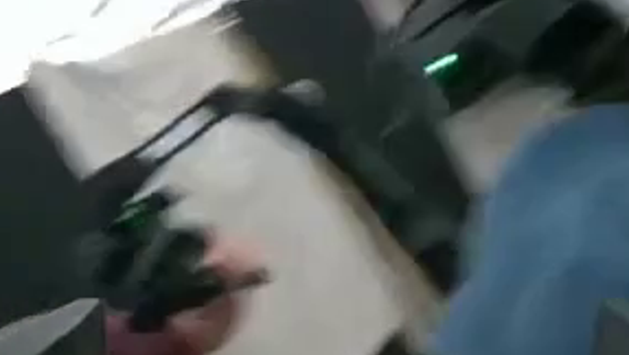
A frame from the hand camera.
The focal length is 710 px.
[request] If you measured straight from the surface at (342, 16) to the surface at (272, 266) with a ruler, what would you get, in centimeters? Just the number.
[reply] 125.6
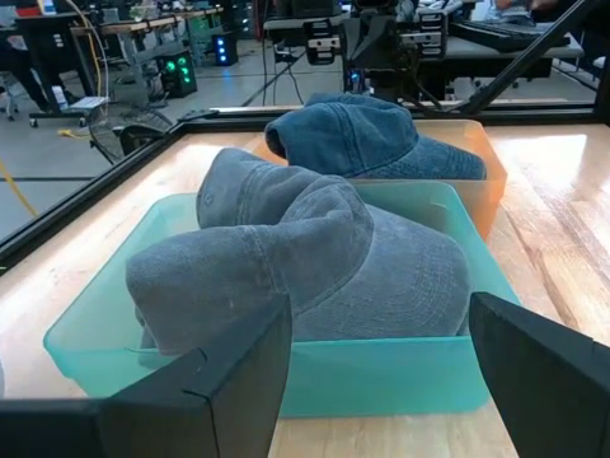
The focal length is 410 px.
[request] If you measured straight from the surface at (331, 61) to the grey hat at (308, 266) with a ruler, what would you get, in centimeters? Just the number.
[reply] 41.9
